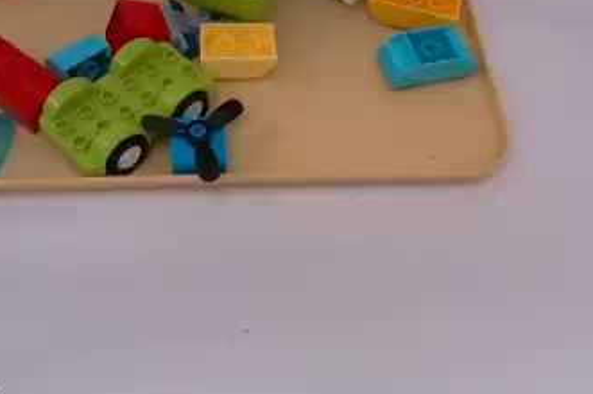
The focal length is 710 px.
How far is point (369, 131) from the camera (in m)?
0.455
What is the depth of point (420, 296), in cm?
39.4
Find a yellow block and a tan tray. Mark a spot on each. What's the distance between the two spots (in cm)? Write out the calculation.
Yellow block: pixel (237, 51), depth: about 45.3 cm
Tan tray: pixel (325, 122), depth: about 45.5 cm
Difference across the image: about 7.3 cm
Depth difference = 45.5 - 45.3 = 0.2 cm
Straight-line distance = sqrt(difference across the image^2 + depth difference^2) = sqrt(7.3^2 + 0.2^2) = 7.3 cm
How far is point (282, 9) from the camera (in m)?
0.509
